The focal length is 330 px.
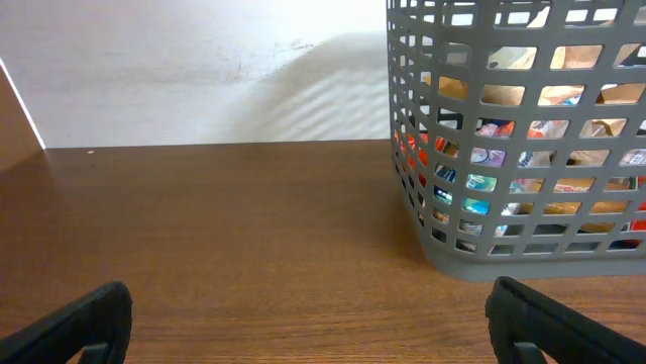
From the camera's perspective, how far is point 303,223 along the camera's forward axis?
407mm

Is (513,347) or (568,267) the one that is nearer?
(513,347)

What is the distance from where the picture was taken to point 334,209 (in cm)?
43.1

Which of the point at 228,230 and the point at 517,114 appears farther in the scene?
the point at 228,230

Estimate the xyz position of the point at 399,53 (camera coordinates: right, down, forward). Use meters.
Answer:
(0.076, -0.130, 0.328)

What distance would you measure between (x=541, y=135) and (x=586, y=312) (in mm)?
180

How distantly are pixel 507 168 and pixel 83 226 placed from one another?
0.48 m

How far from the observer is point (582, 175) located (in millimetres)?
231

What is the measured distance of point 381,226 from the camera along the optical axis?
0.40 meters

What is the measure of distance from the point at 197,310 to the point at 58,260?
0.20 m

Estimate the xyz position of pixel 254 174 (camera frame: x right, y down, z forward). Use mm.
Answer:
(-109, -13, 524)

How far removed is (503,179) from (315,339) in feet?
0.64

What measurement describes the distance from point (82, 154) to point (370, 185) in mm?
544

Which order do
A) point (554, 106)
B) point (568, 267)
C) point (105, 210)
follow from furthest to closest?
1. point (105, 210)
2. point (568, 267)
3. point (554, 106)

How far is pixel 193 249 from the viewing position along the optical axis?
375 mm

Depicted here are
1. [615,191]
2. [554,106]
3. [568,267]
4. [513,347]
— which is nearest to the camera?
[513,347]

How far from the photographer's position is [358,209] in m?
0.43

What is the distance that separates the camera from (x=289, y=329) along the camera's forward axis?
0.923ft

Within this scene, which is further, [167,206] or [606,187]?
[167,206]

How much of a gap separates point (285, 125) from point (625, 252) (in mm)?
501

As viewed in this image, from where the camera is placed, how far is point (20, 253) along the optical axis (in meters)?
0.38

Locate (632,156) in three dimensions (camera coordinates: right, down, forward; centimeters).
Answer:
(22.1, -1.9, 23.1)

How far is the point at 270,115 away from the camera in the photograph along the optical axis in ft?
1.99
